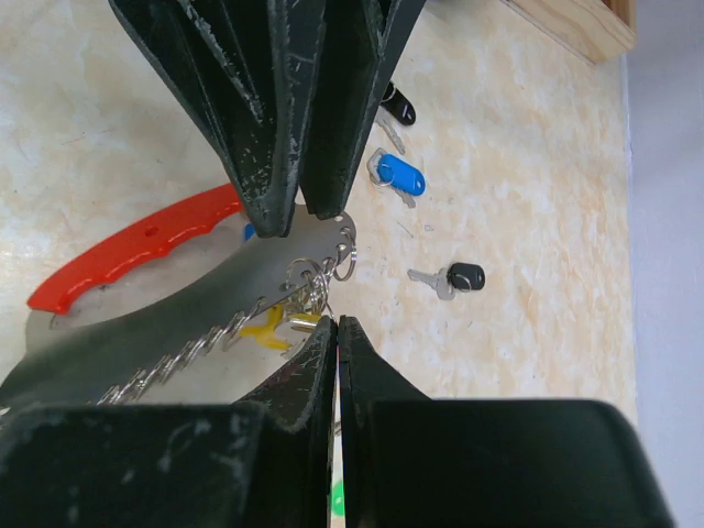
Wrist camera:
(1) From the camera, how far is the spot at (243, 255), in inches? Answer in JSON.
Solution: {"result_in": 6.8}
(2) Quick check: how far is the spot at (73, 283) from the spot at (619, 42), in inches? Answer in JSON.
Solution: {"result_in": 23.3}
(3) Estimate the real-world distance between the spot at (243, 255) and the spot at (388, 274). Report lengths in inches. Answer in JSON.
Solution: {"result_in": 6.3}
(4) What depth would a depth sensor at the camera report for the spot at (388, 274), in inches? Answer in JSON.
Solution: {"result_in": 12.4}
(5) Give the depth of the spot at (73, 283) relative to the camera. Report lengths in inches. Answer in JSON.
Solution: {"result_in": 7.6}
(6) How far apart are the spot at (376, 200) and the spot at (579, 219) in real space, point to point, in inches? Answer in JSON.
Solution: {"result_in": 12.1}
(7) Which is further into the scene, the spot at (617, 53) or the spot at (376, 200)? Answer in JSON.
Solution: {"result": "spot at (617, 53)"}
